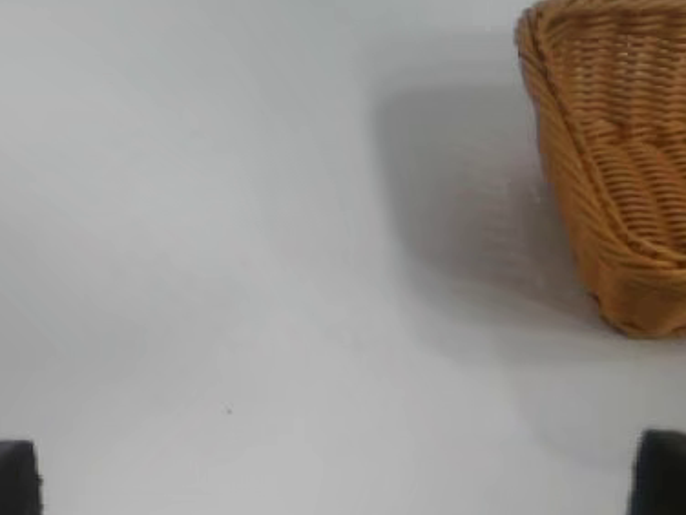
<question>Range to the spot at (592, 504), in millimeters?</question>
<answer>397 millimeters</answer>
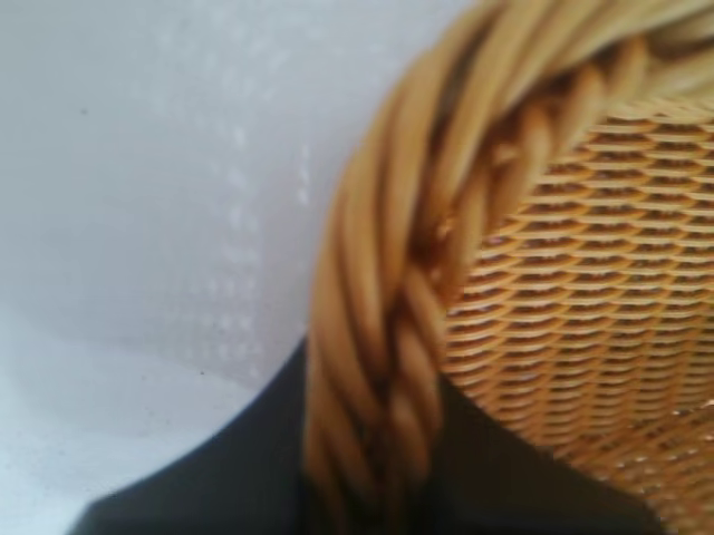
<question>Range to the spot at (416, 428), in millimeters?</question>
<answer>81 millimeters</answer>
